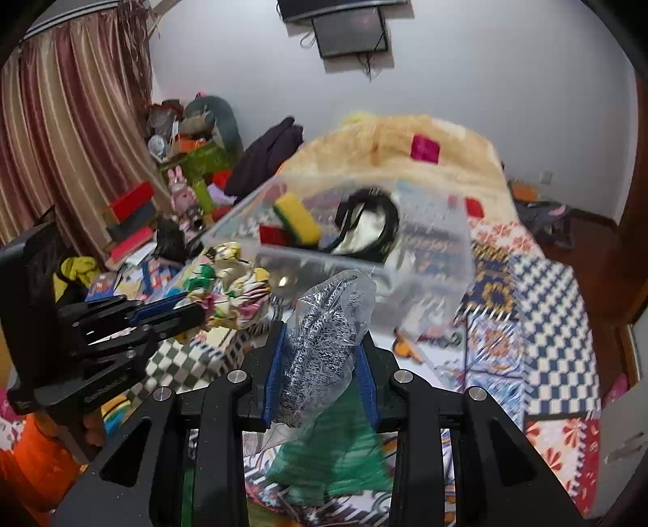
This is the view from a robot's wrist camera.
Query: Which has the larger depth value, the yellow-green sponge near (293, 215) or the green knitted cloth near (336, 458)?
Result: yellow-green sponge
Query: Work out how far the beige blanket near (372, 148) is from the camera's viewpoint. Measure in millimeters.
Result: 666
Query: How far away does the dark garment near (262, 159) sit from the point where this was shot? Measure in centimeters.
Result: 84.7
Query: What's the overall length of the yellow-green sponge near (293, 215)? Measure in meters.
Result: 0.069
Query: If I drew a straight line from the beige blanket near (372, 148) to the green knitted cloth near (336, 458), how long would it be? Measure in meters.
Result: 0.734
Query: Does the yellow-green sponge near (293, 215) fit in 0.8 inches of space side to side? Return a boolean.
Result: false
